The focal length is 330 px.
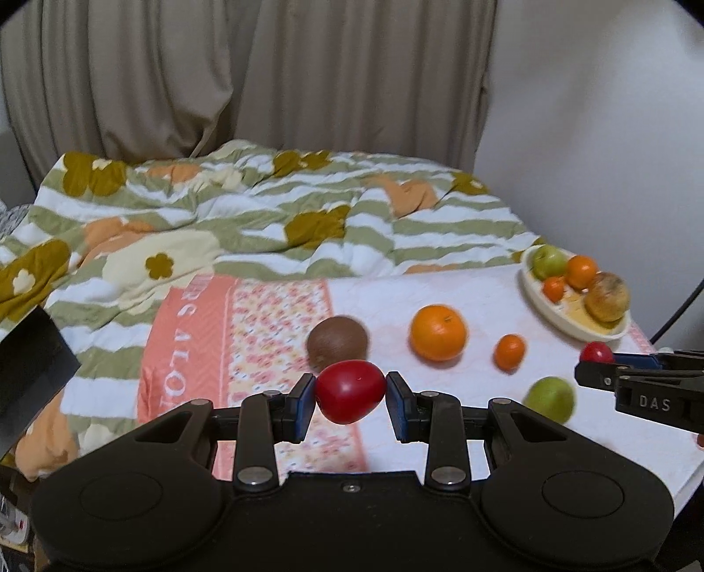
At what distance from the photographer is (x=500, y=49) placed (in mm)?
975

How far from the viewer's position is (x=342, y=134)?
1.318m

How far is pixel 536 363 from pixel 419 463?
189 mm

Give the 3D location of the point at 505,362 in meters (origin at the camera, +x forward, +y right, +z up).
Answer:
(0.308, 0.157, -0.057)

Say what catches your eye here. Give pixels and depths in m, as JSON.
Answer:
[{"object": "floral cloth", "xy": [281, 317], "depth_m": 0.342}, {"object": "red tomato", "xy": [350, 391], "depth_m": 0.135}]

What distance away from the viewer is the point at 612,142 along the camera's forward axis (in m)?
0.665

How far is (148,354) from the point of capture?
269 millimetres

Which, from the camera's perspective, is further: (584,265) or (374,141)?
(374,141)

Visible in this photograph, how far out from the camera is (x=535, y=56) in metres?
0.824

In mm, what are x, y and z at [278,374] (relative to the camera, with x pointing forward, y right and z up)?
(292, -67, -61)

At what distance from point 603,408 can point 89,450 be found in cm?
75.7

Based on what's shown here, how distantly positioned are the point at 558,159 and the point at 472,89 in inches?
21.63

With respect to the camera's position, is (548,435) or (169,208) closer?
(548,435)

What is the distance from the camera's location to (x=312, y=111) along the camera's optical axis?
1.219 m

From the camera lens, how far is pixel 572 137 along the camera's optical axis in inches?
32.02

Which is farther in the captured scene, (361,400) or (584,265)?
(584,265)

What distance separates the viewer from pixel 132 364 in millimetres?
473

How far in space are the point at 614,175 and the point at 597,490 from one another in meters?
1.083
